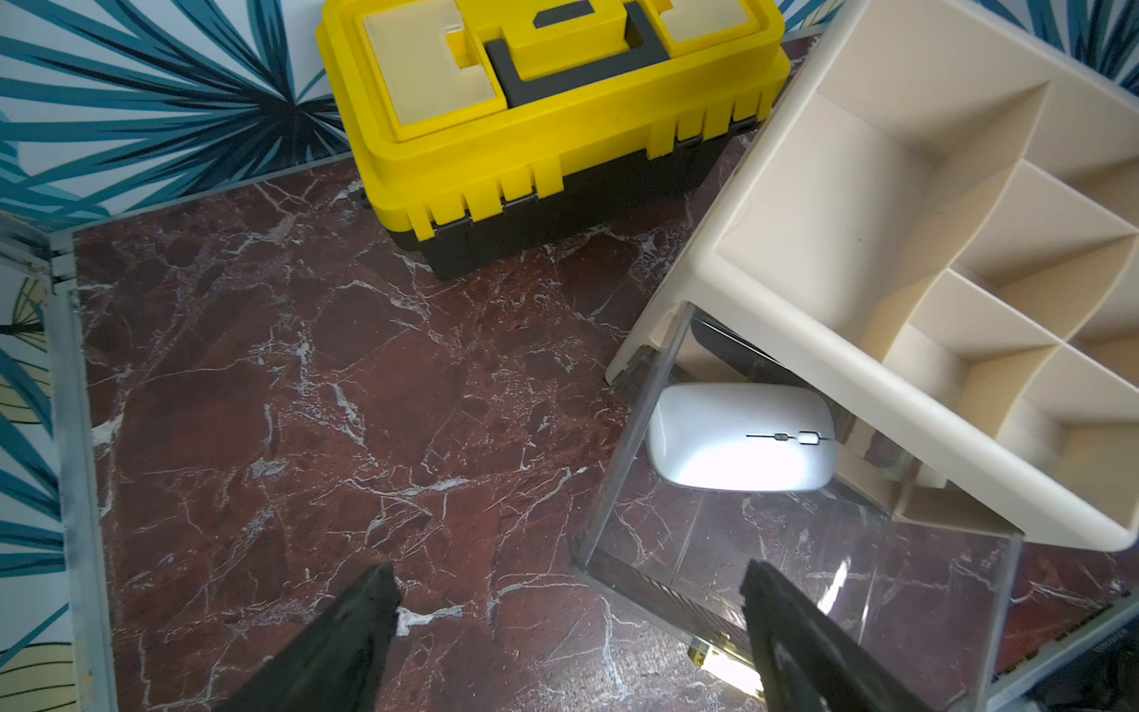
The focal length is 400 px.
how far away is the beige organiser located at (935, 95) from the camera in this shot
About 8.4 in
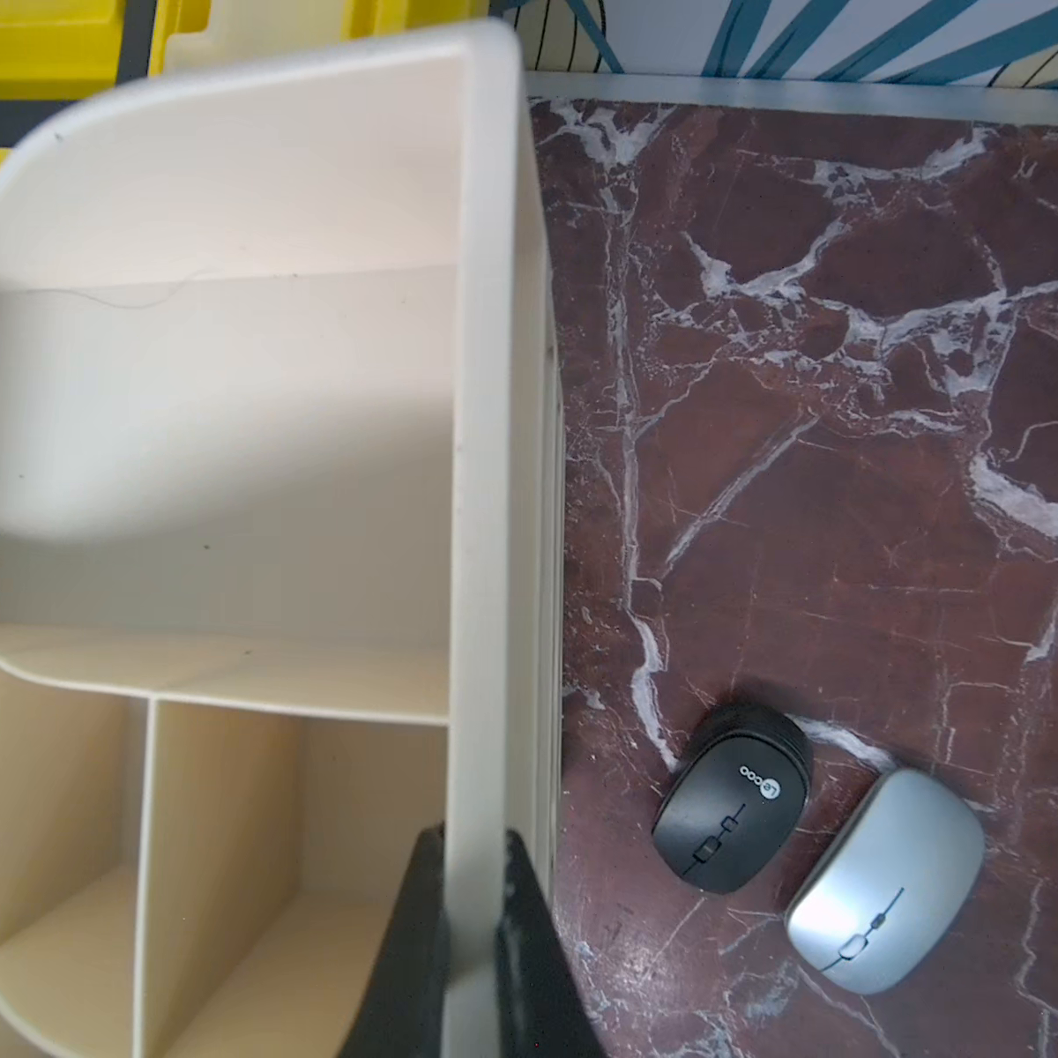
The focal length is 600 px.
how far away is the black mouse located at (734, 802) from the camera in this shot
About 12.2 in
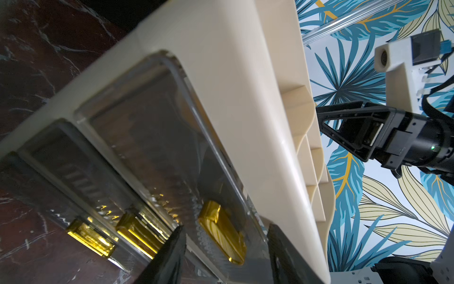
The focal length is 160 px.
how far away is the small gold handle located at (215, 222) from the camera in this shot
About 3.7 in
